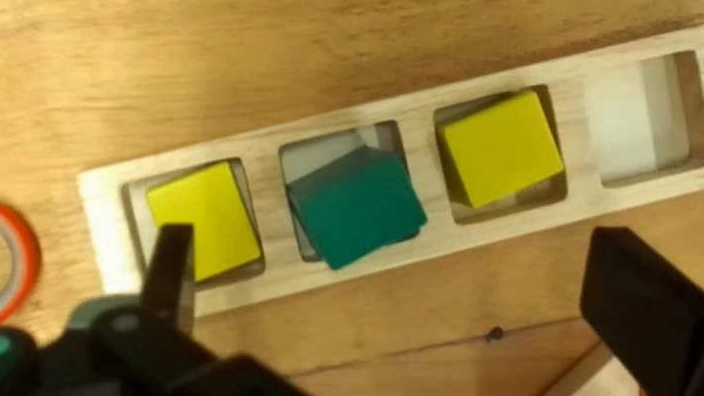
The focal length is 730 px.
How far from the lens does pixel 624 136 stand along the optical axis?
10.36 inches

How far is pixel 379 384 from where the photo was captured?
25.8 centimetres

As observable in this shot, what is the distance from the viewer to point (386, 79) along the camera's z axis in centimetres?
24.5

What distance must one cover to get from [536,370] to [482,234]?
0.190 ft

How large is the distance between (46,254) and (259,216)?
2.78 inches

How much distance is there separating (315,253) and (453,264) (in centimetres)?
5.0

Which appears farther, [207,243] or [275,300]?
[275,300]

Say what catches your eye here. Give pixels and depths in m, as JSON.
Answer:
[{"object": "yellow blocks", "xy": [501, 148], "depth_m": 0.237}, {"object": "green block", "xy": [359, 205], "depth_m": 0.213}]

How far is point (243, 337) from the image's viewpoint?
0.807 ft

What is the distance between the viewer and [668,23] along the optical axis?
10.40 inches

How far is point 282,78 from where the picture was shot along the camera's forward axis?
0.780 feet

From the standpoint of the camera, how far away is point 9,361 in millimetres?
99

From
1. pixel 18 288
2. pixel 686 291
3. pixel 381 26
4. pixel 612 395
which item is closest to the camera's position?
pixel 686 291

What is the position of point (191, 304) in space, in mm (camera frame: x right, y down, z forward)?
(-32, 21, 143)

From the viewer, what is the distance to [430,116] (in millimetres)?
237

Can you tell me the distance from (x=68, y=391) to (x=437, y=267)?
0.543ft

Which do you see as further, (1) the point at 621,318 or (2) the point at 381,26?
(2) the point at 381,26

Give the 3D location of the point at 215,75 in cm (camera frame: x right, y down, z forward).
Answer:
(-4.5, -4.0, 23.3)
